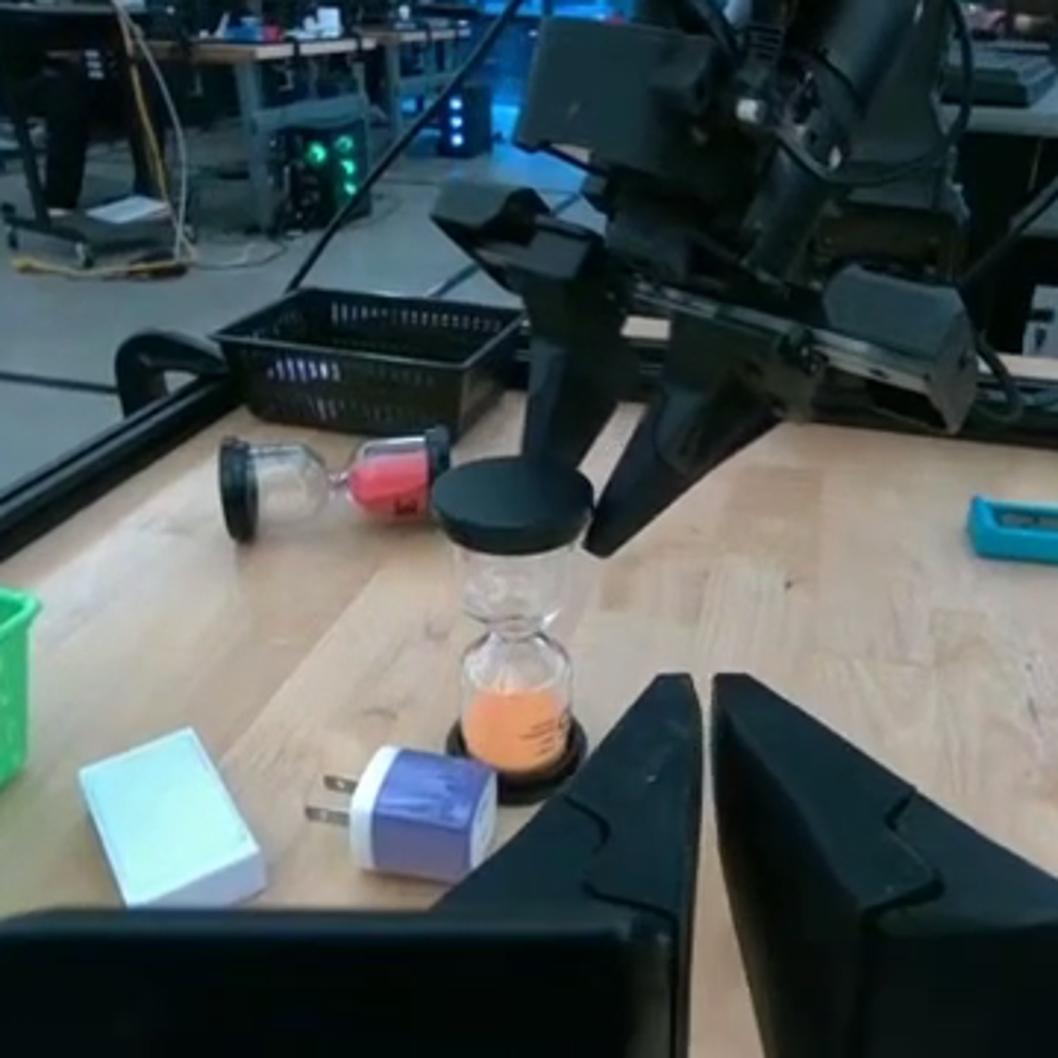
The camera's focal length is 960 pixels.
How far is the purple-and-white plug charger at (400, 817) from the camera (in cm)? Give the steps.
Real span ≈ 3.4 cm
Edge pixels: (392, 875), (410, 750)
Span in the image = √((410 - 392)² + (875 - 750)²) = 126 px
Depth = focal length × real span / span in the image = 960 × 3.4 / 126 = 25.9 cm
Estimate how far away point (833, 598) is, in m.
0.41
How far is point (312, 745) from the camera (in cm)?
31.7
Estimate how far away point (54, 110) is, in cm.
353.2
